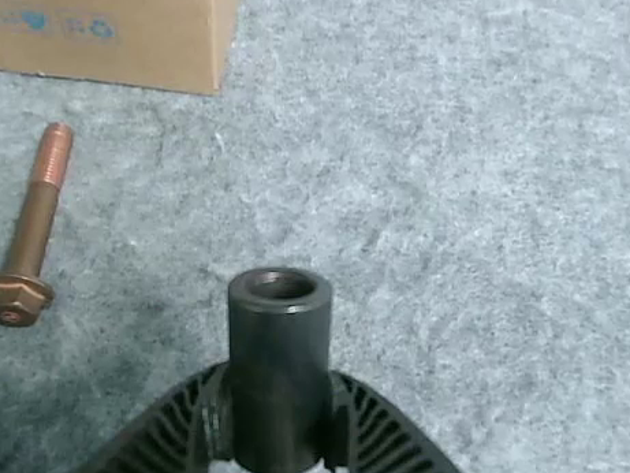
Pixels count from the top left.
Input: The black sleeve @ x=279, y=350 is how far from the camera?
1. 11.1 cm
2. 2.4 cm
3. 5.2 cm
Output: 1
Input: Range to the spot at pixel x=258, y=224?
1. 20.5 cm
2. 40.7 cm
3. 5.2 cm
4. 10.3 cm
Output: 1
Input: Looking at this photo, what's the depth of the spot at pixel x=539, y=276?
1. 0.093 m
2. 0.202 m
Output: 2
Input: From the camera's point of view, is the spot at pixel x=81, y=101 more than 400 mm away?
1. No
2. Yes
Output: 1
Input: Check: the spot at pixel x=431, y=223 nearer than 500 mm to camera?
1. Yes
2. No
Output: 1
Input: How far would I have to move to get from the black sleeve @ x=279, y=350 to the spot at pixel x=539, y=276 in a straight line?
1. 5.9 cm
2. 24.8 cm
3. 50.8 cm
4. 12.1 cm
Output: 4
